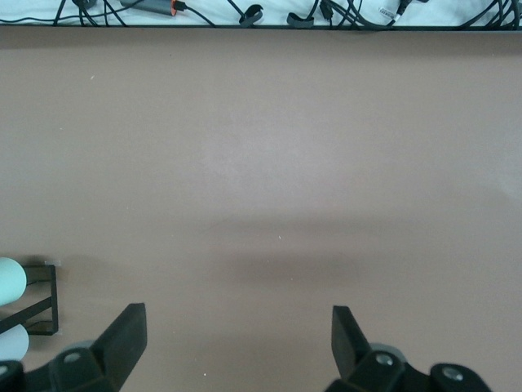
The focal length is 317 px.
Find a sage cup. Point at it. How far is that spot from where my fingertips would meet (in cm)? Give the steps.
Where the fingertips would meet: pixel (242, 312), depth ≈ 16.4 cm
Sage cup: pixel (10, 280), depth ≈ 48.8 cm
Ahead = object depth - fingertip depth = 48.8 - 16.4 = 32.4 cm
Right of the fingertips ≈ -38.4 cm
Down from the fingertips ≈ 7.0 cm
Distance = √(ahead² + right² + down²) = √(32.4² + (-38.4)² + 7.0²) = 50.7 cm
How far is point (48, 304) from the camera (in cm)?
57.2
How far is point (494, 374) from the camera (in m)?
0.58
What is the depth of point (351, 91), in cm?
55.8
